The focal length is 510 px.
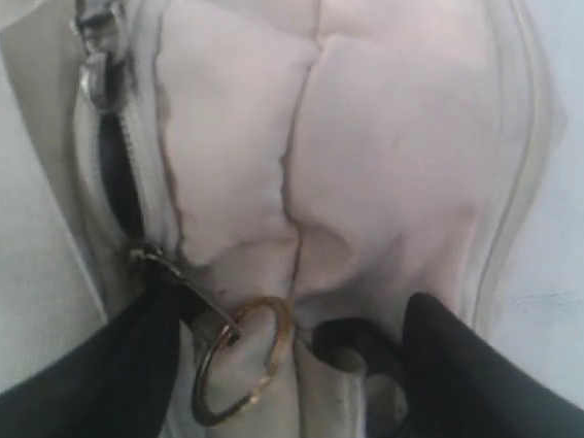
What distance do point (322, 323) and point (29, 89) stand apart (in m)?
0.09

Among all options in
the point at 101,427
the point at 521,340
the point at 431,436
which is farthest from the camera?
the point at 521,340

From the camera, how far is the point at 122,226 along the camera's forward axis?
0.11 m

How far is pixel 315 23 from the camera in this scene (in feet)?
0.41

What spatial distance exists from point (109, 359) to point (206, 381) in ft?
0.13

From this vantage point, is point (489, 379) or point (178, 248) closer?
point (489, 379)

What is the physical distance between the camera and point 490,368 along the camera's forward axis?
87 millimetres

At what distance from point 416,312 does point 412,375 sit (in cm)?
1.4

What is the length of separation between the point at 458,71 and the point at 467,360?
0.220 ft

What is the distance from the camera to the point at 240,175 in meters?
0.11

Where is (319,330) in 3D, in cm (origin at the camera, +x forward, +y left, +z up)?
(13.0, -0.7, -2.8)

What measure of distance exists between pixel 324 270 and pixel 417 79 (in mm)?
50

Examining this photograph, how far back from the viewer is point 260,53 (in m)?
0.11

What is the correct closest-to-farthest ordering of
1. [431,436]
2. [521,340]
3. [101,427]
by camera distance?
[101,427] → [431,436] → [521,340]

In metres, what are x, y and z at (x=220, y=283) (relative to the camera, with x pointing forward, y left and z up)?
(0.119, 0.017, -0.015)

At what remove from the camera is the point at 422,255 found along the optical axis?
12.8cm

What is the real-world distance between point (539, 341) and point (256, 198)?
0.16 metres

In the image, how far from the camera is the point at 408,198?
0.397 feet

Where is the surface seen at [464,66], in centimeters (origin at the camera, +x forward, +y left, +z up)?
(12.0, -4.1, 3.6)

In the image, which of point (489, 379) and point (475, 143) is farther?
point (475, 143)

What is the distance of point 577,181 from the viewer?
0.713 ft

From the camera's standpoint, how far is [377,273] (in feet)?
0.42

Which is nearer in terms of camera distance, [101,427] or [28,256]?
[101,427]
